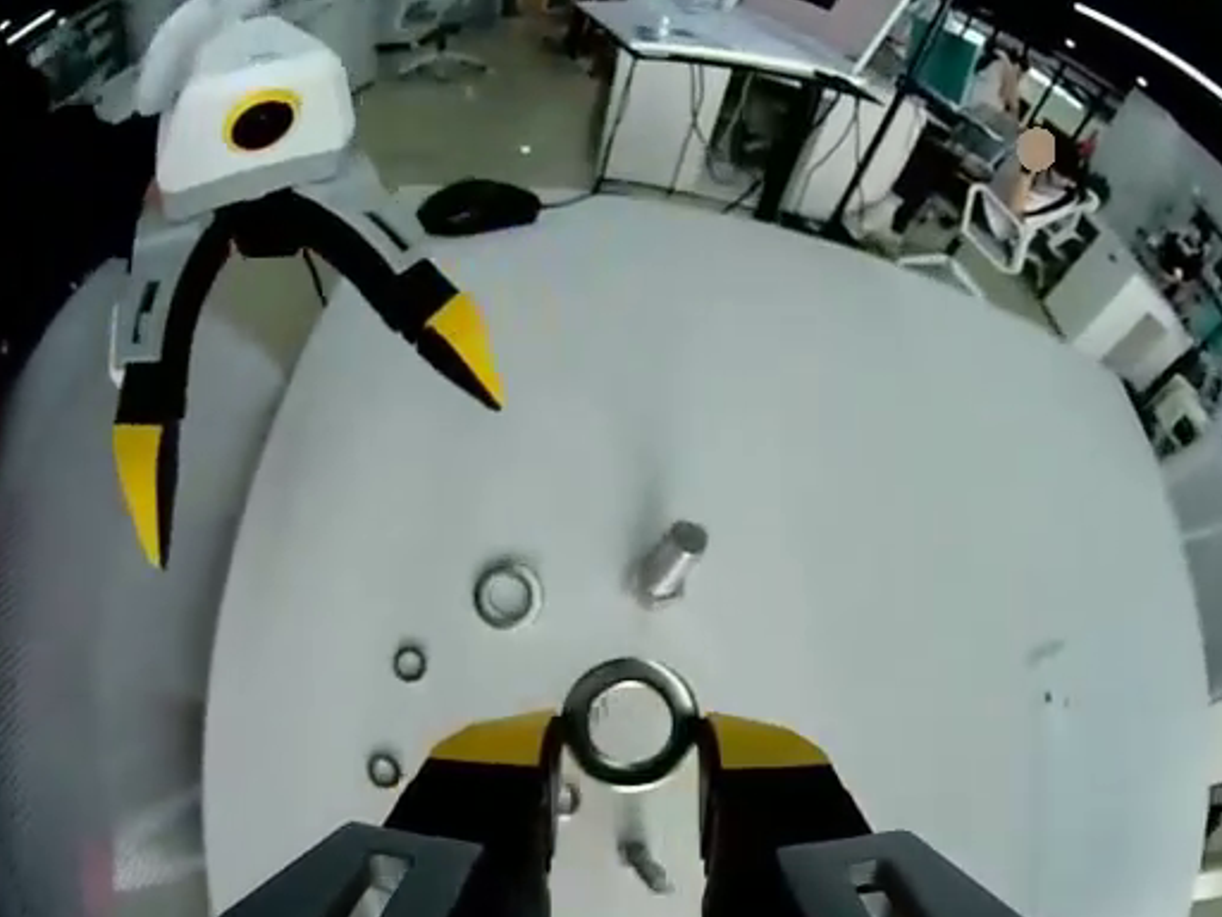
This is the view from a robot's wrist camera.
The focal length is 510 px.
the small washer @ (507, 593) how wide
about 36 mm
